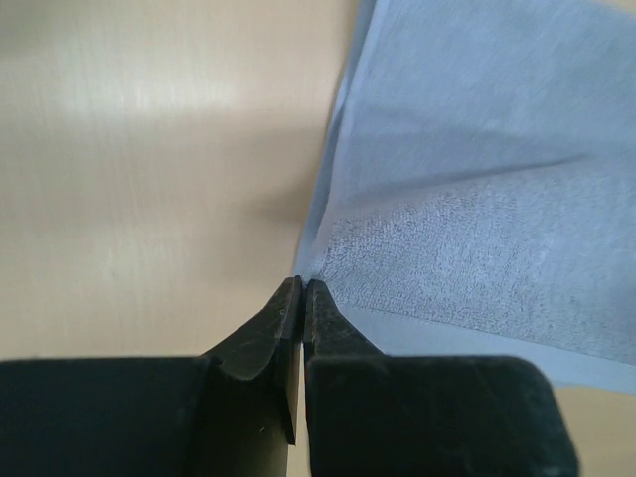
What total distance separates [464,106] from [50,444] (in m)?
0.206

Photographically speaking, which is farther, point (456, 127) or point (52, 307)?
point (52, 307)

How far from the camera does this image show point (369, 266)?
0.190m

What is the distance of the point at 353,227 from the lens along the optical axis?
0.190m

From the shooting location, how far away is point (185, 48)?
198 millimetres

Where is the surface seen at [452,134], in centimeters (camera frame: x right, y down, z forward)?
(6.7, -5.6, 19.7)

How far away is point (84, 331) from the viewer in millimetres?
235

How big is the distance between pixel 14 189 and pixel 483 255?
0.252 m

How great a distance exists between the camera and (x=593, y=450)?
34.3cm

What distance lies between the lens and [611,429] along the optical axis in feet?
1.112

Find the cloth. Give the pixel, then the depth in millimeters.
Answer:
[343, 262], 188 millimeters

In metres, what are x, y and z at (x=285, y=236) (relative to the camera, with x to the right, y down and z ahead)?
(-0.021, -0.005, 0.237)

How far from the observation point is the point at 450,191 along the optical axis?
0.197 m

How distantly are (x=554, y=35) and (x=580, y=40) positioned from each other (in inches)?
0.57

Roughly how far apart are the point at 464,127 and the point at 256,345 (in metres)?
0.164

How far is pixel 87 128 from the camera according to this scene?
20.2cm

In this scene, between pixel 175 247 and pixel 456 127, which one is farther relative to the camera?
pixel 175 247

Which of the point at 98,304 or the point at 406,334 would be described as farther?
the point at 98,304
